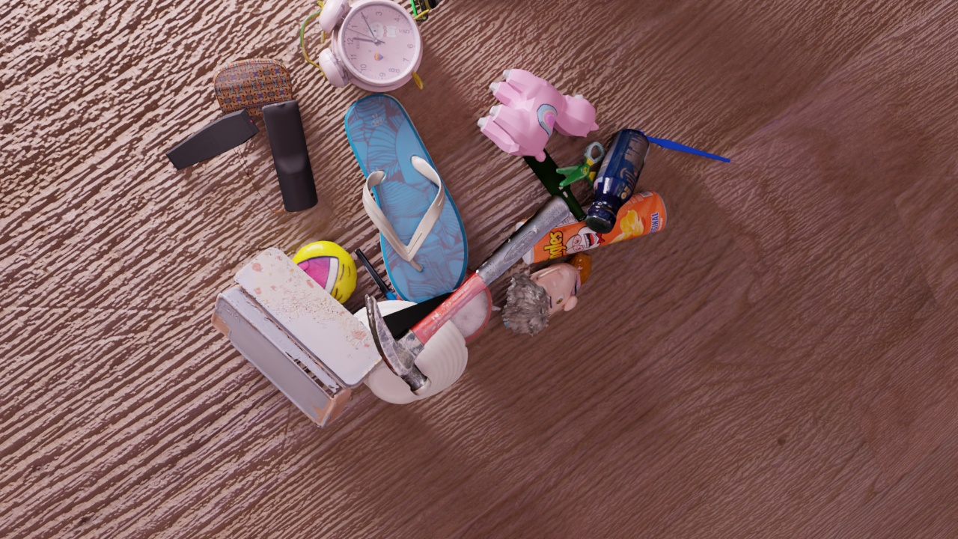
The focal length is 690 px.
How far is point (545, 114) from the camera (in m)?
0.902
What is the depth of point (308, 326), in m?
0.849
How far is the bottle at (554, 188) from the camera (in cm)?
96.4
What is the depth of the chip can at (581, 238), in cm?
99.9
